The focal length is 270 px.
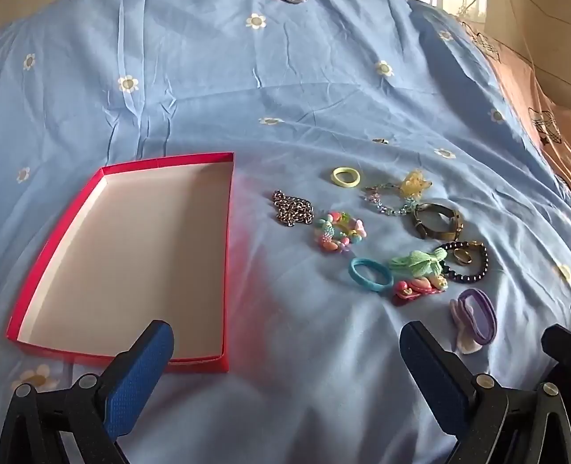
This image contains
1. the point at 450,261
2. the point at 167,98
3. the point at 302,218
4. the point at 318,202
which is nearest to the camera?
the point at 450,261

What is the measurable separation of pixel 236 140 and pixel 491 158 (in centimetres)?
54.8

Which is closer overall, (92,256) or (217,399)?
(217,399)

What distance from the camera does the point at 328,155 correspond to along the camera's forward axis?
0.380 m

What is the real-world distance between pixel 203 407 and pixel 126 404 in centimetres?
9.9

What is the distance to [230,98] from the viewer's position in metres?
0.519

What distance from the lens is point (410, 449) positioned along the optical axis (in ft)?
0.378

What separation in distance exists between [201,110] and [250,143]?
188mm

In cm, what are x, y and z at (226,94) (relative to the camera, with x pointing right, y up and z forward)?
(-12.4, 29.1, 51.9)

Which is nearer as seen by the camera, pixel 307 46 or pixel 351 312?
pixel 351 312

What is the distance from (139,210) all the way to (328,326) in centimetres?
26.0

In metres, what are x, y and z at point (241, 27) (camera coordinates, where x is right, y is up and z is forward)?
(-0.100, 0.474, 0.495)

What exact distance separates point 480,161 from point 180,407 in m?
0.662

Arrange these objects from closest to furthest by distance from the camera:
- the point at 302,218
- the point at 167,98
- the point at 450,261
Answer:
the point at 450,261 → the point at 302,218 → the point at 167,98

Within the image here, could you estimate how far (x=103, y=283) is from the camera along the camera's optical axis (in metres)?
0.217

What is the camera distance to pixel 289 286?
0.217 m

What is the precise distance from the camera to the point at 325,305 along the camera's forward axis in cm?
19.9

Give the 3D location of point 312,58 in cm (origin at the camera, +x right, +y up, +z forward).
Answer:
(6.0, 40.0, 53.7)

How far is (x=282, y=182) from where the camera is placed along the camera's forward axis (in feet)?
1.136

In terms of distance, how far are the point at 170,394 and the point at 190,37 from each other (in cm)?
64.9

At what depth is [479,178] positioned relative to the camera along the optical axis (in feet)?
1.168

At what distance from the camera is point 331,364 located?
162 mm

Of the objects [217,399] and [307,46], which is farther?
[307,46]
